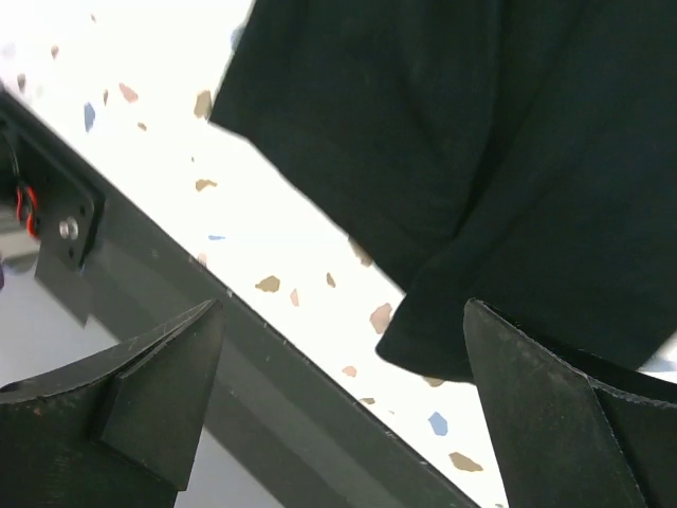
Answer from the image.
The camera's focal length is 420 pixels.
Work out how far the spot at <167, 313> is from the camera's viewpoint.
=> 29.6 cm.
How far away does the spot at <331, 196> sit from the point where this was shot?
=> 22.0 cm.
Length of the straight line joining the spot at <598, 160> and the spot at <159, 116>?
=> 24.3 cm.
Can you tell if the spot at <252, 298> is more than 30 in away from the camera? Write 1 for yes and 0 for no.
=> 0
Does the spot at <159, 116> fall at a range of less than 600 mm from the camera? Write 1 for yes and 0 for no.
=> 1
